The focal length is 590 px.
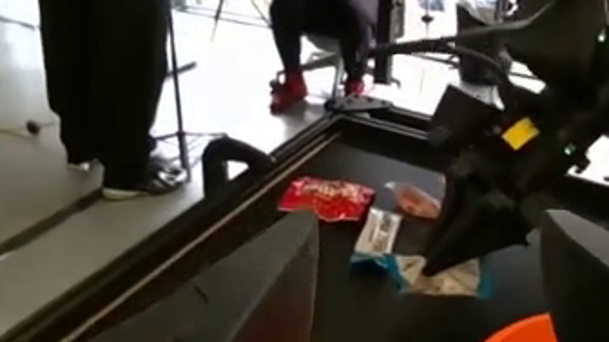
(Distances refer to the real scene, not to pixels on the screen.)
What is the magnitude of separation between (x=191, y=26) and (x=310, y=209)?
348.0 centimetres

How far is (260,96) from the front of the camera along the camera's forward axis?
3.03 metres

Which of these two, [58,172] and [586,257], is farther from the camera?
[58,172]

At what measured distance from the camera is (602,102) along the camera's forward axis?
38.2 cm

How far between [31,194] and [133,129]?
0.49 m

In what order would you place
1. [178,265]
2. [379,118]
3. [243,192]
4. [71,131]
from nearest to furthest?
1. [178,265]
2. [243,192]
3. [379,118]
4. [71,131]

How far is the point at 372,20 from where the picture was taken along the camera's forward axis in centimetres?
234.8

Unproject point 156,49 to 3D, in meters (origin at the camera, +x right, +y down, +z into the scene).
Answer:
(-0.457, -0.381, 1.864)

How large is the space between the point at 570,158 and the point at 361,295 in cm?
19.3

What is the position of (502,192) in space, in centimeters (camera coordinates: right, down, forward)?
(14.2, 1.5, 40.9)

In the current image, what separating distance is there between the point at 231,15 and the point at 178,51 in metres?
0.47

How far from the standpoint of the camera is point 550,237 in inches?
3.89

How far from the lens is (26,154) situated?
2435mm

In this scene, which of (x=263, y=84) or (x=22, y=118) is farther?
(x=263, y=84)

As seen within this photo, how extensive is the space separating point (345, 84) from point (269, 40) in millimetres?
1182

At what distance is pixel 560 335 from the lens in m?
0.09

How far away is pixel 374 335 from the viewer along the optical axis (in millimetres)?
437

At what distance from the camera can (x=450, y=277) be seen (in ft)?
1.61

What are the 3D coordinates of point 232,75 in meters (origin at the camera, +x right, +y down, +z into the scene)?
(-0.389, -0.536, 3.284)

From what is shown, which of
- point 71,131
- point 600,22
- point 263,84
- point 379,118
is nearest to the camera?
point 600,22

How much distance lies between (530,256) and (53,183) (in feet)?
6.76

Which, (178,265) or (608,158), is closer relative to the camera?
(178,265)

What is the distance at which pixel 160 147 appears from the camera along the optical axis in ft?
8.32
